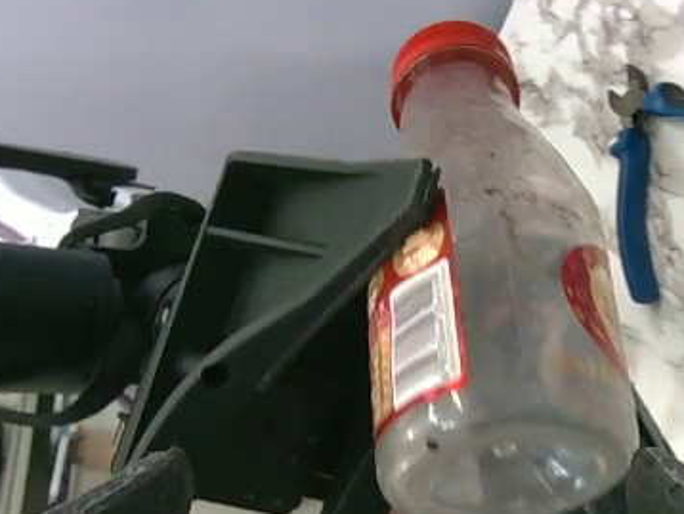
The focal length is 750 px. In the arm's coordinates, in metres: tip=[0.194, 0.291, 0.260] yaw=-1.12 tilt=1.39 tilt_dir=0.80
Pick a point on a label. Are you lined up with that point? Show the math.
Label: pixel (419, 362)
Where the gripper would land, going straight down: (410, 461)
Offset right in the image: about 0.005 m
Offset up in the image: about 0.019 m
Image right, in the arm's axes = (cos(yaw), sin(yaw)) = (cos(-1.12), sin(-1.12)) = (0.436, -0.900)
Image up, in the arm's axes = (-sin(yaw), cos(yaw)) = (0.900, 0.436)
Move = offset right * image right + offset up * image up = 0.005 * (0.436, -0.900) + 0.019 * (0.900, 0.436) = (0.019, 0.004) m
Goal = tip + move = (0.194, 0.291) + (0.019, 0.004) = (0.213, 0.295) m
Length of the move = sqrt(0.019^2 + 0.004^2) = 0.019 m
Lined up (within 0.02 m)? 0.019 < 0.02, so yes
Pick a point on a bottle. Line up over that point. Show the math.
Bottle: pixel (499, 377)
Where the gripper would land, going straight down: (410, 461)
Offset right in the image: about 0.018 m
Offset up in the image: about 0.014 m
Image right, in the arm's axes = (cos(yaw), sin(yaw)) = (cos(-1.12), sin(-1.12)) = (0.436, -0.900)
Image up, in the arm's axes = (-sin(yaw), cos(yaw)) = (0.900, 0.436)
Move = offset right * image right + offset up * image up = 0.018 * (0.436, -0.900) + 0.014 * (0.900, 0.436) = (0.020, -0.010) m
Goal = tip + move = (0.194, 0.291) + (0.020, -0.010) = (0.214, 0.281) m
Length of the move = sqrt(0.020^2 + (-0.010)^2) = 0.022 m
Lined up before the move (within 0.02 m)? 0.022 >= 0.02, so no
